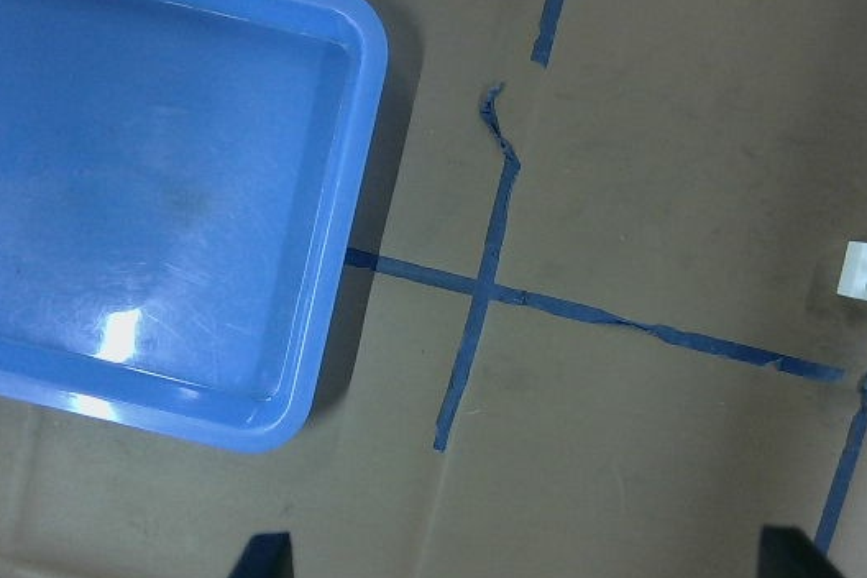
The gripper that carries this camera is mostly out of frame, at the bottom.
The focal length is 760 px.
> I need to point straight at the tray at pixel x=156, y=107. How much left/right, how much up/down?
Left by 19.4cm / up by 12.7cm.
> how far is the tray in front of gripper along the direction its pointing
29.9cm.
